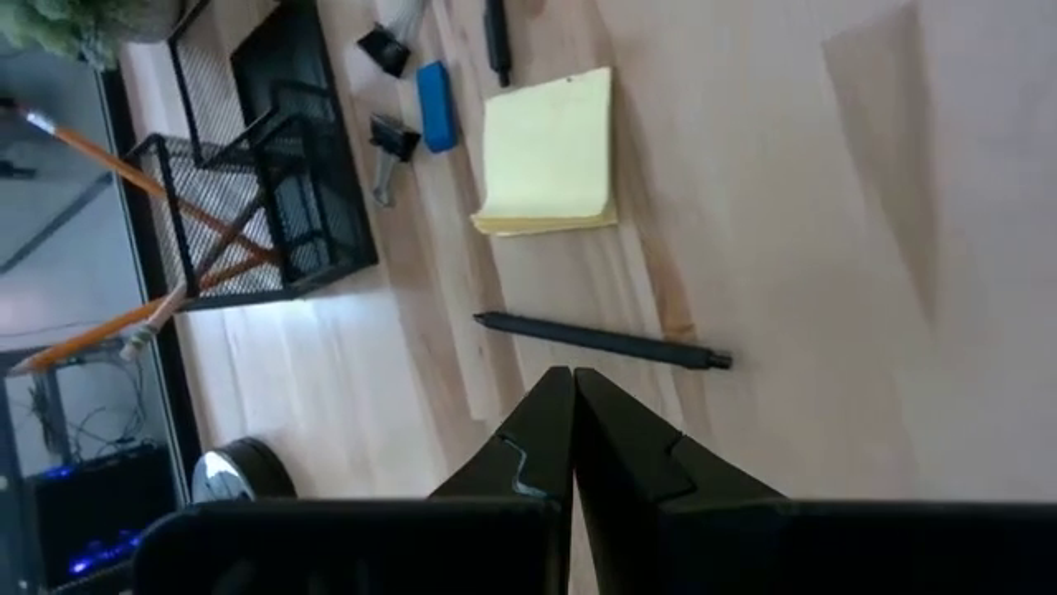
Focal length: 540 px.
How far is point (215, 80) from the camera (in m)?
0.449
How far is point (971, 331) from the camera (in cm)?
19.3
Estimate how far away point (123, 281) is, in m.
2.619
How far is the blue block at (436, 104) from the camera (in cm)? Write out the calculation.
Real size ≈ 5.1 cm
Edge pixels: (432, 63), (442, 151)
Size in pixels = √((442 - 432)² + (151 - 63)²) = 89 px
Depth = focal length × real size / size in pixels = 540 × 5.1 / 89 = 30.9 cm
